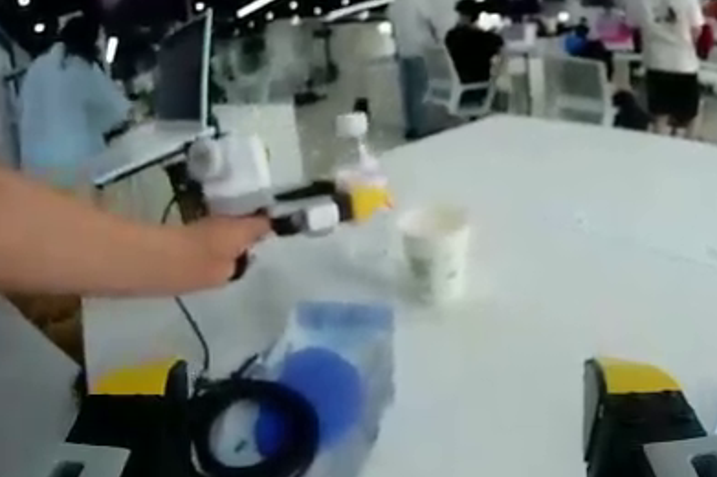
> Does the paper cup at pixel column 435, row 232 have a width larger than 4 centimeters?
Yes.
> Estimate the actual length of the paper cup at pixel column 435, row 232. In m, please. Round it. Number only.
0.09
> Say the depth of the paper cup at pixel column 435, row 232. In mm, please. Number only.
377
